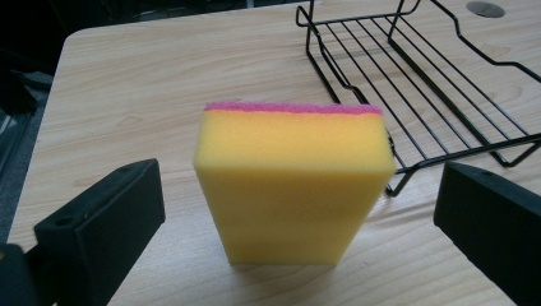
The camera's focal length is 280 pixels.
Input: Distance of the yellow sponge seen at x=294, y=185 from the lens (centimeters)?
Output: About 10 centimeters from the camera.
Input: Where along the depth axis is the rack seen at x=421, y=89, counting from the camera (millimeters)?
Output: Close to 281 millimeters.
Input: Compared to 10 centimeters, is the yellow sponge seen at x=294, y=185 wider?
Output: No
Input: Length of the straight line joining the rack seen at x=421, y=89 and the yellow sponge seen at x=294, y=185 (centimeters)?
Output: ~24 centimeters
